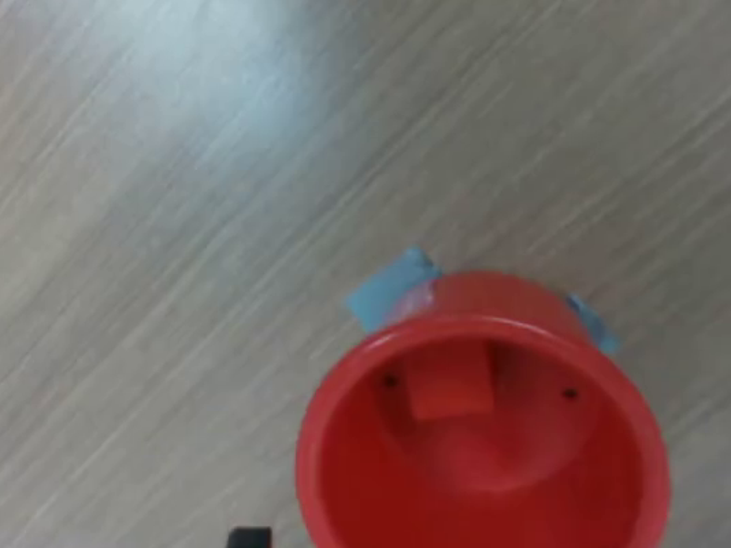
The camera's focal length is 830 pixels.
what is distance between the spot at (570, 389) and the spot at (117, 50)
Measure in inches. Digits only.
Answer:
7.3
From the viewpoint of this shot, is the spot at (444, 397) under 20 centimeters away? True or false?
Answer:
false
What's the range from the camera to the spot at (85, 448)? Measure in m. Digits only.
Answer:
0.320
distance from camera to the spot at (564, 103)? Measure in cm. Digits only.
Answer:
25.9
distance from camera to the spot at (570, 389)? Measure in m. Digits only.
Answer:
0.273
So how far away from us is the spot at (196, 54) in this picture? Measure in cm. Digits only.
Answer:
27.1
